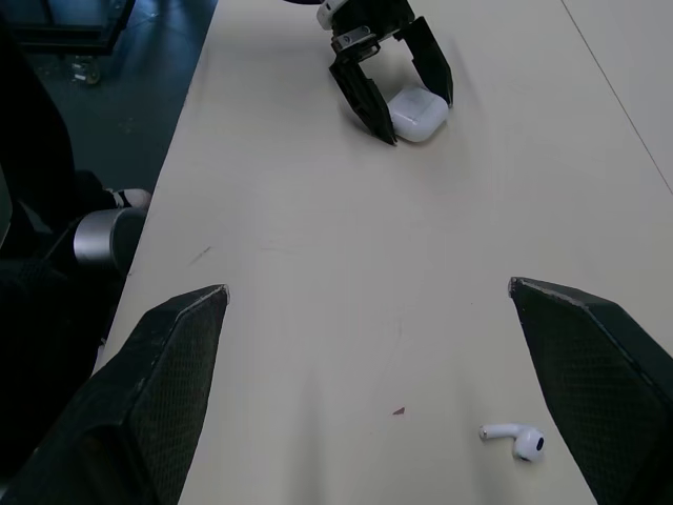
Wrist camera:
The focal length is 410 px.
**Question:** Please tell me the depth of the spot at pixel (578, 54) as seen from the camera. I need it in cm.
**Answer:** 39.6

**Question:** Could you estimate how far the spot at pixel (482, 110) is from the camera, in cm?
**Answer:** 33.9

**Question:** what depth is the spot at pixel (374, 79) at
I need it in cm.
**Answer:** 35.8

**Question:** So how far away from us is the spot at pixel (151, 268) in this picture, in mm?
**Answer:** 254

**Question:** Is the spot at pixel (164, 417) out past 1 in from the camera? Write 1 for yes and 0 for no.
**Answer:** 1

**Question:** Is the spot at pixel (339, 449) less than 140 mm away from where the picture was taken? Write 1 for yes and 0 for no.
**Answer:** 0

